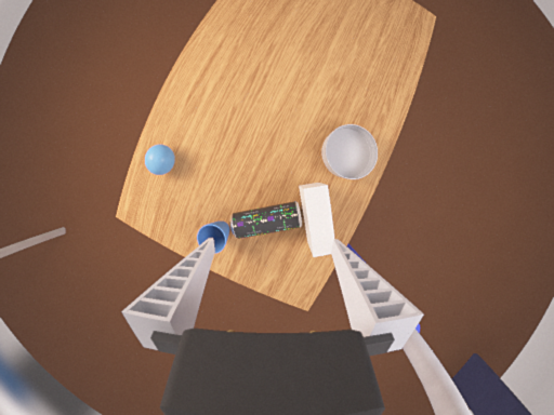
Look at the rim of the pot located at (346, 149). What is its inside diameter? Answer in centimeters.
10.3 centimetres
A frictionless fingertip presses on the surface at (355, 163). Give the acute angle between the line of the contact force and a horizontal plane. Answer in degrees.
90°
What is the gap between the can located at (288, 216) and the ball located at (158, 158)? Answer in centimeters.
15.9 centimetres
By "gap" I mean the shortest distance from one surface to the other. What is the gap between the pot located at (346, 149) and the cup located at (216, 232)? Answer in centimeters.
22.9 centimetres
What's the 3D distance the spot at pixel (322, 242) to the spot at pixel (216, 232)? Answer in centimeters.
22.8 centimetres
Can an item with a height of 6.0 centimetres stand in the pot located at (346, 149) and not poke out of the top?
no
